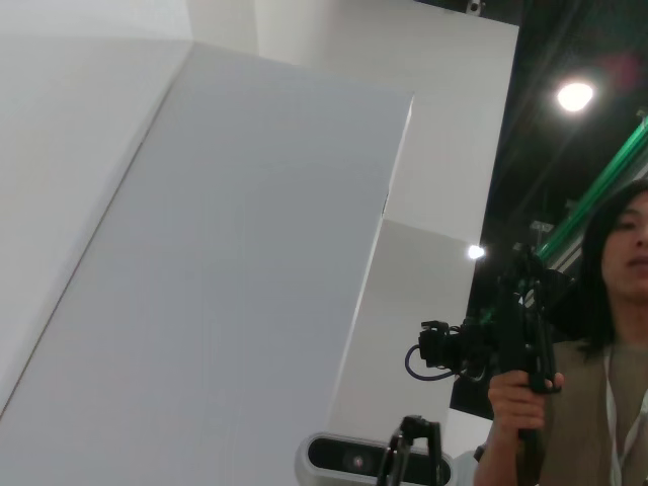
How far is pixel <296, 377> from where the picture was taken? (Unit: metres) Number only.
0.79
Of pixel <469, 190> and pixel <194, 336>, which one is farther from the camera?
pixel <469, 190>
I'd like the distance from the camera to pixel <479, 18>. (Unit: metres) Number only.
2.47
